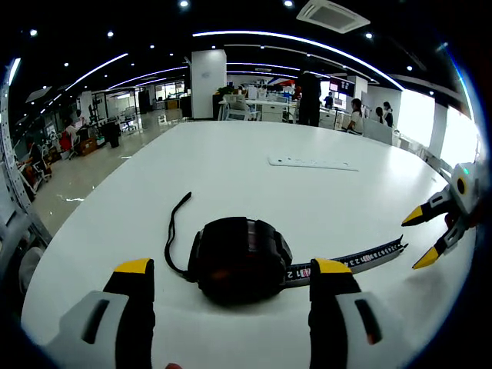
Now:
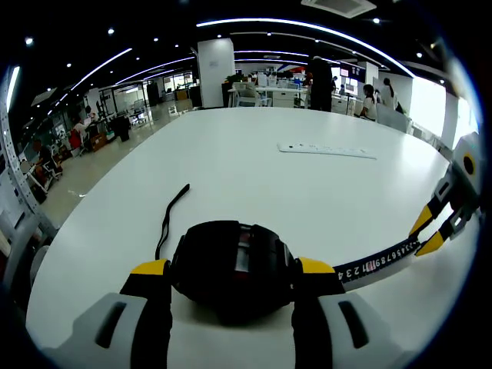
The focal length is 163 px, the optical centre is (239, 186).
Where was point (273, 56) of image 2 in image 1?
[264, 69]
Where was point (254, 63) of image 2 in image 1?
[245, 75]
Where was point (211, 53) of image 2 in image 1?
[204, 63]
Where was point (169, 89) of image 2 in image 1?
[160, 98]
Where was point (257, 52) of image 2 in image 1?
[249, 65]
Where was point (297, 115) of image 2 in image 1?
[286, 130]
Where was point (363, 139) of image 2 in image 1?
[348, 152]
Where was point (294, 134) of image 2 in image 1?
[284, 148]
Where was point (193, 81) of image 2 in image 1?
[184, 91]
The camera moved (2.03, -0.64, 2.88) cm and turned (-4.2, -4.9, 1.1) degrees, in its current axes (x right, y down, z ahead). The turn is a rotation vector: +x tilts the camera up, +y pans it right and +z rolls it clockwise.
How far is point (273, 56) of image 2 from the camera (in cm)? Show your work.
Match in image 1: (264, 69)
Lens distortion: too large to triangulate
Depth ≈ 447.7 cm
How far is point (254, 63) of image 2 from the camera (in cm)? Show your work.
Match in image 1: (245, 75)
Lens distortion: too large to triangulate
Depth ≈ 474.2 cm
